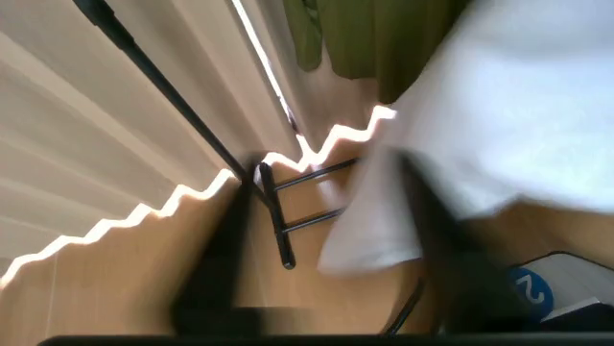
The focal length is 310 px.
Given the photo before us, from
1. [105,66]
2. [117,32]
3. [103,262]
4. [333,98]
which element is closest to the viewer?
[117,32]

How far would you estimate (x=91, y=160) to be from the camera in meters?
0.894

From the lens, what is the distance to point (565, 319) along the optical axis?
0.564m

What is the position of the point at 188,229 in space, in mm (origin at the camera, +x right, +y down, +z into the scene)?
(-451, 217, 1224)

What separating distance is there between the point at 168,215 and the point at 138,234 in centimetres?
14.5

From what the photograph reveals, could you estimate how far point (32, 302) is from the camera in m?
1.275

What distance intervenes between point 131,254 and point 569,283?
54.06 inches

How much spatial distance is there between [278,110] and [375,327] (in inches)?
27.66

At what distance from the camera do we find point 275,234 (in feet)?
3.641

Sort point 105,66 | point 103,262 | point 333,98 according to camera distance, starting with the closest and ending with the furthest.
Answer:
point 105,66 → point 333,98 → point 103,262

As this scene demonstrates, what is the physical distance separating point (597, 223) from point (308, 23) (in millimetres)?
963

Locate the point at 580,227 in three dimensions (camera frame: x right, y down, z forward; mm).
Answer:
(790, 153, 881)

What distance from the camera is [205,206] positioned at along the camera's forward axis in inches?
48.94

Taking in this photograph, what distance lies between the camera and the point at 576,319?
0.560 meters

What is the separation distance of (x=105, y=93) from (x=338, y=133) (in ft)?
2.326

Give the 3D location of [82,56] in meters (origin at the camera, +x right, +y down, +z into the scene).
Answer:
(-0.441, -0.235, 0.620)

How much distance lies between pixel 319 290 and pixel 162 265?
622 mm

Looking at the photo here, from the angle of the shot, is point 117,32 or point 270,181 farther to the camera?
point 270,181

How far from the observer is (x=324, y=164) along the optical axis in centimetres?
117.4

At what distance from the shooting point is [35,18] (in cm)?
53.6

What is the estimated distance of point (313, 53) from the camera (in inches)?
30.41

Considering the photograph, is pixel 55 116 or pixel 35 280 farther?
pixel 35 280

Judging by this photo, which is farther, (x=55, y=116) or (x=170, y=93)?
(x=55, y=116)
